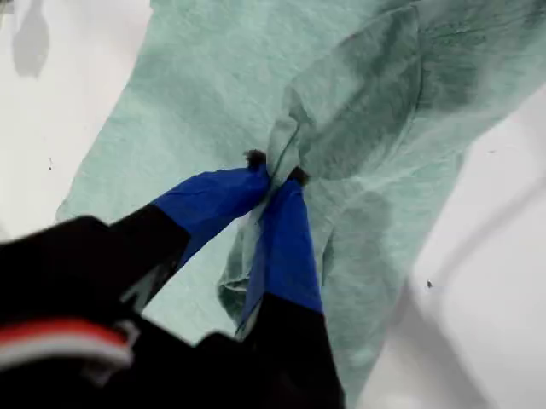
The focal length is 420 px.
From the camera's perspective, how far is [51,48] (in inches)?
12.11

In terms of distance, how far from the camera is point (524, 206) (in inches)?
7.25

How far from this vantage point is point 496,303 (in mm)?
201

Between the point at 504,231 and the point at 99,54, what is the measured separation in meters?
0.27

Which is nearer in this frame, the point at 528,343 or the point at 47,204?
the point at 528,343

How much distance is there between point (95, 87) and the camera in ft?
0.97

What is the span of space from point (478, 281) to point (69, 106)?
29.2 centimetres

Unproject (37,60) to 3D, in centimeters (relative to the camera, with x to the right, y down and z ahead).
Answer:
(-17.5, -11.0, 31.8)

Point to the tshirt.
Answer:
(213,86)

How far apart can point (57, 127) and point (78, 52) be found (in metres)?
0.06

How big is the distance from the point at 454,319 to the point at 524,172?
79mm

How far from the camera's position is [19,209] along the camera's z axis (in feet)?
1.22

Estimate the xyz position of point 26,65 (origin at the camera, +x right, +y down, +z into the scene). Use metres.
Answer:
(-0.188, -0.108, 0.325)

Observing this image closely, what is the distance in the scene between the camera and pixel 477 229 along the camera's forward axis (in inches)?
7.67

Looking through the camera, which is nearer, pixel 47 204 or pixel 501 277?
pixel 501 277

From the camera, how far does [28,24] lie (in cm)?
31.3

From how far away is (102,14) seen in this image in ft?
0.91
